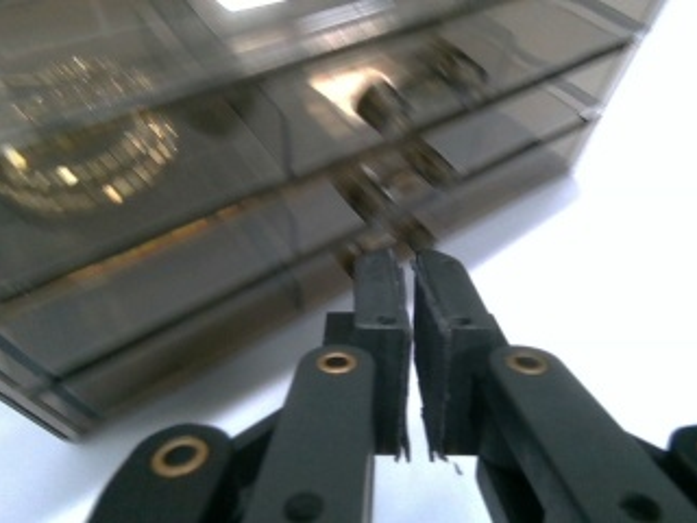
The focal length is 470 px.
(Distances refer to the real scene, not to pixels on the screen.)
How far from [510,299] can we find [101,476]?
0.154 m

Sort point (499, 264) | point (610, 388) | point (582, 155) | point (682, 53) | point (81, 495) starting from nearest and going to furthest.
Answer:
point (81, 495) < point (610, 388) < point (499, 264) < point (582, 155) < point (682, 53)

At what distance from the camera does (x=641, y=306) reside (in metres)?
0.187

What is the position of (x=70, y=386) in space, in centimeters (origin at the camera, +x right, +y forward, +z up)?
(-7.4, 12.7, -3.4)

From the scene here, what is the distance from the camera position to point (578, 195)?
222mm

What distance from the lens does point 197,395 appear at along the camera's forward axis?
0.522 feet

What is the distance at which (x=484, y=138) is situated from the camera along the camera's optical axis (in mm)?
163

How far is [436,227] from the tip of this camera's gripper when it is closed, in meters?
0.082

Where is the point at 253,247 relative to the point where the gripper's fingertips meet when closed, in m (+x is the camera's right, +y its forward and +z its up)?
(-0.038, 0.020, 0.012)

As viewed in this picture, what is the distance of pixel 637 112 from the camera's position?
263 mm

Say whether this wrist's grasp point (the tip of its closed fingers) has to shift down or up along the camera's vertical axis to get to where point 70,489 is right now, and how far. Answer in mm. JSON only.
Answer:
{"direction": "down", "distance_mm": 60}

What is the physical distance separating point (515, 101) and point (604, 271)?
0.087 meters

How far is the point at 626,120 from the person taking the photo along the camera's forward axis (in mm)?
257

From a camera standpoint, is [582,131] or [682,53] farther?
[682,53]

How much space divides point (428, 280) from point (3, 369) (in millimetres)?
98

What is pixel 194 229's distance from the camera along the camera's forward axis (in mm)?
116

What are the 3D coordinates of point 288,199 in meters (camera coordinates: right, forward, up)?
(-0.016, 0.128, 0.017)

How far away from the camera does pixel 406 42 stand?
4.46 inches

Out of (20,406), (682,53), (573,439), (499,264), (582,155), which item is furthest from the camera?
(682,53)

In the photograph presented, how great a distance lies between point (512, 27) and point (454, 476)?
0.444 ft

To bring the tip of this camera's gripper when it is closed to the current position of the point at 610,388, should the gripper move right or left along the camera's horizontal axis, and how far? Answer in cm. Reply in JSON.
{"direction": "right", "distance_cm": 8.2}

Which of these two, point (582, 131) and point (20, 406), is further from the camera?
point (582, 131)

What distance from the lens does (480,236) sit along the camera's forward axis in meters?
0.204

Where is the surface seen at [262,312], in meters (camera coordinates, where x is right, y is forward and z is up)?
(-0.029, 0.159, -0.017)

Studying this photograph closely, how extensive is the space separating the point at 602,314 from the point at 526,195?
6.5 cm

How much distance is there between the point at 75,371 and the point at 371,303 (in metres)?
0.087

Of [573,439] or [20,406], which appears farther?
[20,406]
